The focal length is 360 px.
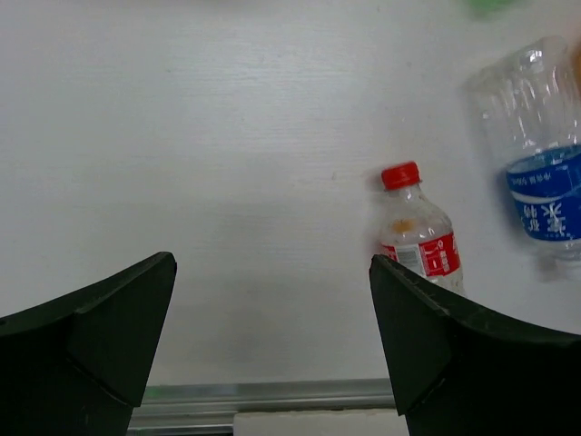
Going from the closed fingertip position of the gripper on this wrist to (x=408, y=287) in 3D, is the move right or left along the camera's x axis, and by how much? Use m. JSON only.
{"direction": "right", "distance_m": 0.042}

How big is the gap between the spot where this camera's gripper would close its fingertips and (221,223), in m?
0.185

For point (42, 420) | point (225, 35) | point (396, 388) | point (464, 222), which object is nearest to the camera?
point (42, 420)

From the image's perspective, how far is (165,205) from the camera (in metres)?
0.322

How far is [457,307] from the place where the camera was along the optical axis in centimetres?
8.9

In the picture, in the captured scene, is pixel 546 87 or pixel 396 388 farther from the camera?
pixel 546 87

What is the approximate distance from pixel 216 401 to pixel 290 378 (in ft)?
0.253

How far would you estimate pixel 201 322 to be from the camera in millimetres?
338

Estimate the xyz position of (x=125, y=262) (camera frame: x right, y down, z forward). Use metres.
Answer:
(-0.145, 0.037, 0.327)

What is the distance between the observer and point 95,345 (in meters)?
0.090

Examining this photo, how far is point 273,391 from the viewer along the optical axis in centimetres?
35.2

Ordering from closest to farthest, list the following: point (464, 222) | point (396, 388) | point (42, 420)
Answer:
1. point (42, 420)
2. point (396, 388)
3. point (464, 222)

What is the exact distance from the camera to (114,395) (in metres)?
0.100

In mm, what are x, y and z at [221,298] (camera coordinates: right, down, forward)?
(-59, 73, 336)

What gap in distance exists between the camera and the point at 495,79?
323 millimetres

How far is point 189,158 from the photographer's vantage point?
0.317 m

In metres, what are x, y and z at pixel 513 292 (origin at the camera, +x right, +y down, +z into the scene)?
(0.231, 0.071, 0.354)

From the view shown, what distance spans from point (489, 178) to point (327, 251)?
0.169 metres

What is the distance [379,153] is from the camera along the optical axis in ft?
1.071

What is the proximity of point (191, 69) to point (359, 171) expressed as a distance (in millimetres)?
173

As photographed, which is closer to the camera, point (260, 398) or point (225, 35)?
point (225, 35)

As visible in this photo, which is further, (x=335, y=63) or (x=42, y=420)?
(x=335, y=63)

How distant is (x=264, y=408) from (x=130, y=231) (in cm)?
21.7

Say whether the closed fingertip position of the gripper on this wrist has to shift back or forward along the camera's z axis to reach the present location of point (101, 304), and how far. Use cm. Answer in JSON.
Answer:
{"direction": "back", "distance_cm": 5.7}

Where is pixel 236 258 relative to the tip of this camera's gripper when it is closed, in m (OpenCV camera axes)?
(-0.038, 0.018, 0.183)

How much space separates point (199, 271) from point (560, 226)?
0.313 meters

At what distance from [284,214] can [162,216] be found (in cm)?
11.1
